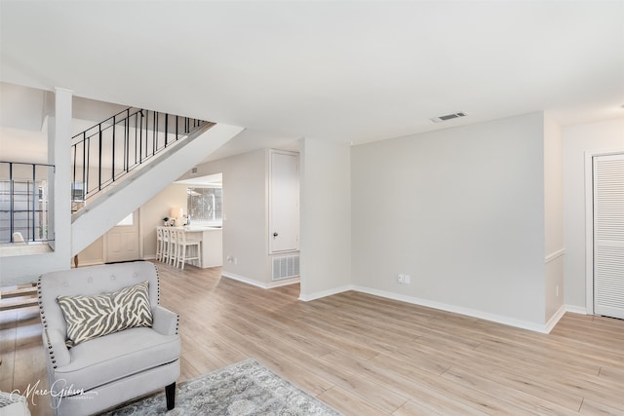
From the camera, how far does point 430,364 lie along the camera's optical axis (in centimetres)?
282

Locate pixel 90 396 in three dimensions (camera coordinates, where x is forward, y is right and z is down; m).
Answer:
(1.86, -1.30, 1.10)

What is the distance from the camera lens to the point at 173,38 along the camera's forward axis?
2051 mm

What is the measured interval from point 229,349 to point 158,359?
1.12 m

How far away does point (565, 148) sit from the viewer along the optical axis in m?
4.24

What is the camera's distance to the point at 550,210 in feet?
12.3

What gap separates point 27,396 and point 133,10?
9.13ft

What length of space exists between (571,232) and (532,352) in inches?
80.2

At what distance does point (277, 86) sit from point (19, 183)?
7.82 meters

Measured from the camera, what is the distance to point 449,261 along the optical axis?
4.30m

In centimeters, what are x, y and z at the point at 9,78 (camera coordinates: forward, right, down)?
(271, -257, -110)

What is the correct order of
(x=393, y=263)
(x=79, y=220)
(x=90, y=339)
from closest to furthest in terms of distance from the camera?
(x=90, y=339) → (x=79, y=220) → (x=393, y=263)

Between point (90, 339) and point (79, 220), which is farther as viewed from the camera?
point (79, 220)

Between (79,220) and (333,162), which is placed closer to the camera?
(79,220)

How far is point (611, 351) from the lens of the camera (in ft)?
10.0

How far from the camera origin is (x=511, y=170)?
12.4 ft

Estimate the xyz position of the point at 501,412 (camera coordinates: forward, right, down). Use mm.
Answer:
(2146, 1277, 1379)

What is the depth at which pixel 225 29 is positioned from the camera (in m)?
1.96

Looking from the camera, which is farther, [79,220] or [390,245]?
[390,245]

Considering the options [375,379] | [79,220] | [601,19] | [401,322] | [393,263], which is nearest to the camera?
[601,19]

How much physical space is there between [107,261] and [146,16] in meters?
8.04

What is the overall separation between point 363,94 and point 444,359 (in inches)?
102

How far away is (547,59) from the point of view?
2.34 meters
